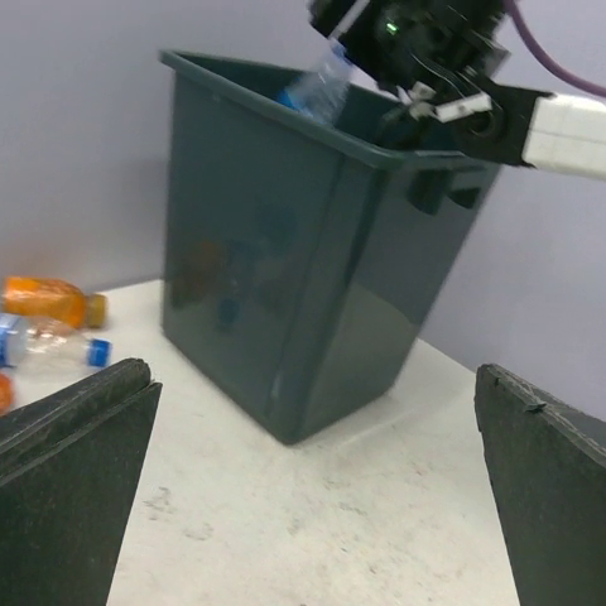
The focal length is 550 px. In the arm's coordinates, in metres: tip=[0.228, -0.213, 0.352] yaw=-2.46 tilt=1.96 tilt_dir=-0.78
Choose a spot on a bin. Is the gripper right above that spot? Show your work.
Bin: at (320, 220)
Where the gripper would land: below the image
Gap right in the image ~ 0.012 m
Gap up in the image ~ 0.325 m
Image right, in the arm's axes = (cos(yaw), sin(yaw)) = (cos(-2.46), sin(-2.46)) = (-0.777, -0.630)
Image up, in the arm's axes = (-sin(yaw), cos(yaw)) = (0.630, -0.777)
Move = gap right * image right + gap up * image up = 0.012 * (-0.777, -0.630) + 0.325 * (0.630, -0.777) = (0.195, -0.260) m
Target = tip + move = (0.228, -0.213) + (0.195, -0.260) = (0.423, -0.473) m
Distance to move = sqrt(0.195**2 + (-0.260)**2) = 0.325 m
Lined up (within 0.02 m)? 0.325 >= 0.02, so no
